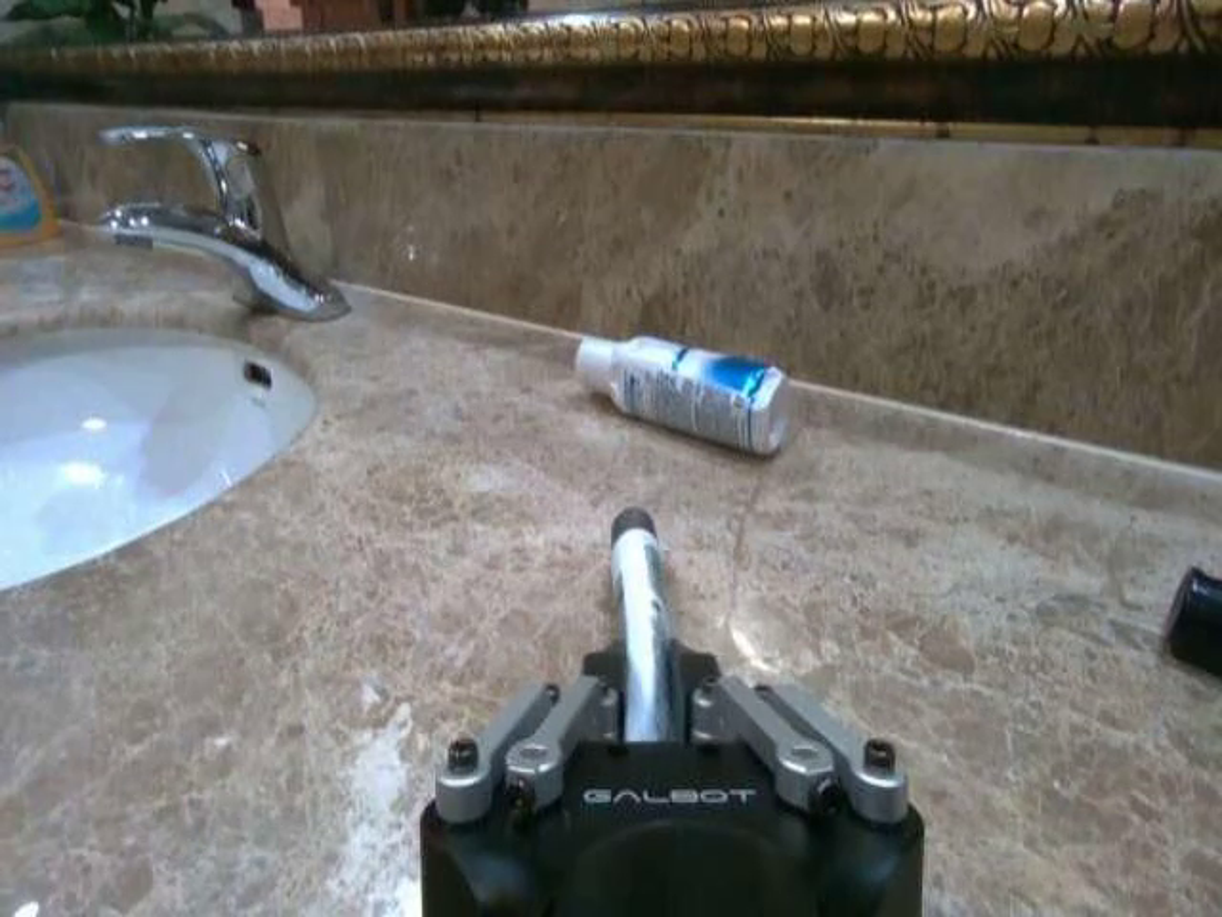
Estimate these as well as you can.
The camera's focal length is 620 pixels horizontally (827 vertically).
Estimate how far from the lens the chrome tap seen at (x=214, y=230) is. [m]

around 0.532m

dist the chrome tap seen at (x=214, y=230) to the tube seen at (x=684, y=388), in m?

around 0.439m

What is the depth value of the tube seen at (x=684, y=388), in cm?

around 36.5cm

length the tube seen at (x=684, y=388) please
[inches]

around 5.6in

